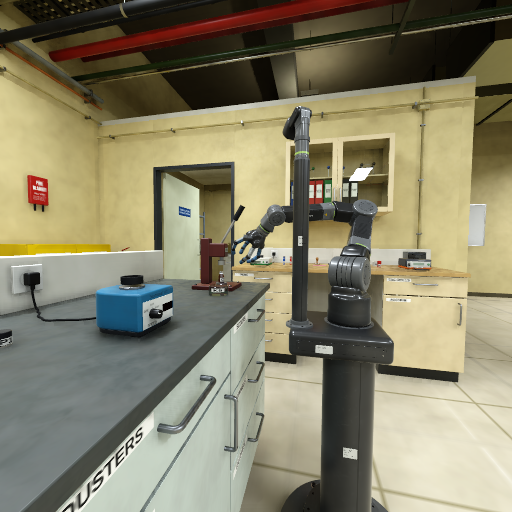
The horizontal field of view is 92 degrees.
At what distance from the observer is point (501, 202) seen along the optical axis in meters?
5.226

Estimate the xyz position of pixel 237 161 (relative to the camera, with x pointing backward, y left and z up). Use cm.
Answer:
(-295.8, 22.2, 113.2)

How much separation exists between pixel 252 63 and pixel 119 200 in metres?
3.418

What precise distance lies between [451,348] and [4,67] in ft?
15.069

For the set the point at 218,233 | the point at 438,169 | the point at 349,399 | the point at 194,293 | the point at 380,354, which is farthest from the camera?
the point at 218,233

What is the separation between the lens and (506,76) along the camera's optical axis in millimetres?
2992

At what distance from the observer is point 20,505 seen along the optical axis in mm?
200

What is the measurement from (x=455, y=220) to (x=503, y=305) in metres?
3.577

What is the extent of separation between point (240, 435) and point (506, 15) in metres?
3.738

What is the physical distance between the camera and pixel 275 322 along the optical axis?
2242 millimetres

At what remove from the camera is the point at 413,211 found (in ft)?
8.431

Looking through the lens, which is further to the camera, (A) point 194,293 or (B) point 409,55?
(B) point 409,55

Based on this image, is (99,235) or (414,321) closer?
(414,321)

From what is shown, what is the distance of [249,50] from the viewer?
2495mm

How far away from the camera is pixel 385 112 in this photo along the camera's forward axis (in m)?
2.585

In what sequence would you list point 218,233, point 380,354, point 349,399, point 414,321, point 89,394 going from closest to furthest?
1. point 89,394
2. point 380,354
3. point 349,399
4. point 414,321
5. point 218,233

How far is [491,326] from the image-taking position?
11.151 ft

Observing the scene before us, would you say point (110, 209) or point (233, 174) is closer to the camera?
point (233, 174)

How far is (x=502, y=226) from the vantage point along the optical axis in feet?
17.196

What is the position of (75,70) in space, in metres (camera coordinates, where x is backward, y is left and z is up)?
(-3.038, 2.221, 2.282)

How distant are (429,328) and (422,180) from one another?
1488 millimetres

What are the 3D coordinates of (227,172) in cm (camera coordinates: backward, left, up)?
(-549.2, 63.4, 185.7)

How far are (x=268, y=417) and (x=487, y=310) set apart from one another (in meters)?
4.707
